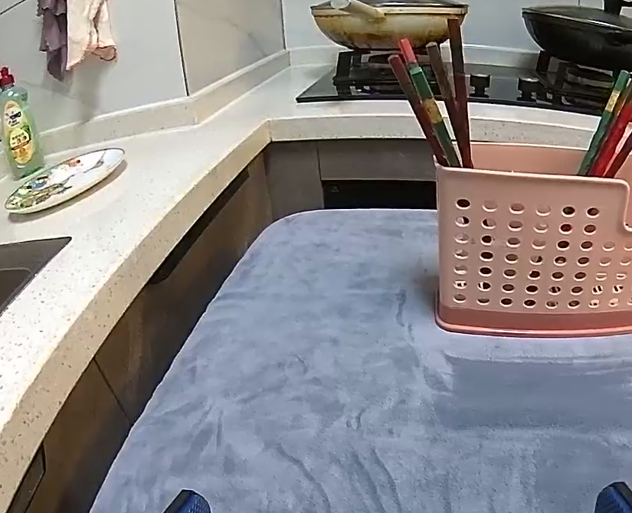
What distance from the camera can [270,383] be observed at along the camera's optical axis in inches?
14.01

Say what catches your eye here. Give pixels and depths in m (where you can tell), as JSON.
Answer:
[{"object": "green soap bottle", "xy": [19, 126]}, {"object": "plate", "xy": [65, 180], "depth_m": 0.656}, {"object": "grey-blue cloth-covered table", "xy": [383, 467], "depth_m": 0.275}, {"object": "pink perforated utensil holder", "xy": [548, 253], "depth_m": 0.316}]

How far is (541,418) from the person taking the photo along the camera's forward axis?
0.28 metres

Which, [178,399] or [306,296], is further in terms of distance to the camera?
[306,296]

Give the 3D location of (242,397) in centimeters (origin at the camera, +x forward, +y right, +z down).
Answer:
(34.7, -5.8, 10.5)

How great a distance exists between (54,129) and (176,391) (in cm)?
77.6

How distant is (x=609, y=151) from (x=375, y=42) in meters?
0.65

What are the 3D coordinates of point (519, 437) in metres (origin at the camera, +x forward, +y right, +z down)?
(0.275, 0.134, 0.118)

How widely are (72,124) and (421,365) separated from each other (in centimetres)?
85.1

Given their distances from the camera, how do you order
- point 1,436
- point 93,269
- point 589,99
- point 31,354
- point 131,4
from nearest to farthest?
point 1,436 < point 31,354 < point 93,269 < point 131,4 < point 589,99

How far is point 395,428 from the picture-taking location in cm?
30.0

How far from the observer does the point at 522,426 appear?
0.28 meters

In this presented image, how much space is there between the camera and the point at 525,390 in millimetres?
308

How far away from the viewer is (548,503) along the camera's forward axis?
228 mm

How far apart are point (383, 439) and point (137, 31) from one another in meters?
0.78

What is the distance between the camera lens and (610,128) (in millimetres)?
303

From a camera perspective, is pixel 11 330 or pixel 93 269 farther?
pixel 93 269

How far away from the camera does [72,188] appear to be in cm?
61.4
